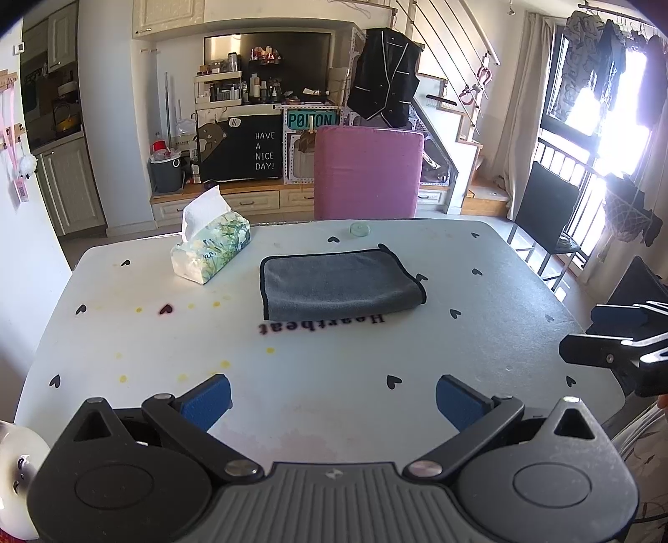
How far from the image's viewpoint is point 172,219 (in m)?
2.073

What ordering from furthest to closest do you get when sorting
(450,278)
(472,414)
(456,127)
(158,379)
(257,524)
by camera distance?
(456,127)
(450,278)
(158,379)
(472,414)
(257,524)

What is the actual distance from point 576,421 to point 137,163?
2.398 m

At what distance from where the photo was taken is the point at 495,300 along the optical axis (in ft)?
2.024

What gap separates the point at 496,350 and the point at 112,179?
8.040 ft

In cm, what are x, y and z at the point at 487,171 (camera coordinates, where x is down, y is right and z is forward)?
(-140.6, 164.5, 280.0)

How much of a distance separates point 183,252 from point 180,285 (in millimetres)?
73

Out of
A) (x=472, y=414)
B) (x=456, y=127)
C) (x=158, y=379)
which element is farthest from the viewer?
(x=456, y=127)

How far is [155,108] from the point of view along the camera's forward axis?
173.5cm

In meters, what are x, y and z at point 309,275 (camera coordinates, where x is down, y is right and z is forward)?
(-0.056, -0.046, 0.610)

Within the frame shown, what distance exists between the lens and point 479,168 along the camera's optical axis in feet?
9.202

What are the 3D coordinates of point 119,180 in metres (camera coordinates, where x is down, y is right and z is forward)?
(-0.897, -1.543, 1.731)

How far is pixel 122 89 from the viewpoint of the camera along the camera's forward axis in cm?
129.0

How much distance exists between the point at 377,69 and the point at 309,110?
532 mm

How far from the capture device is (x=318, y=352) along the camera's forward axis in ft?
1.603

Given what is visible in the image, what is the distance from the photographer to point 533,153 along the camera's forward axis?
223.7 cm

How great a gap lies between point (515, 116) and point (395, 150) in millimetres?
1608

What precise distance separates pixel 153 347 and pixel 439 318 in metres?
0.516

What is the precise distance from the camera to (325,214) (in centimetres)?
203.7

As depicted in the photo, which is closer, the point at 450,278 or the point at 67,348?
the point at 67,348

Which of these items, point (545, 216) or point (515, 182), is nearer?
point (545, 216)

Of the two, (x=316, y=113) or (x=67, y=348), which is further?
(x=316, y=113)

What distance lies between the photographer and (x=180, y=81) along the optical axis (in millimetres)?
1737
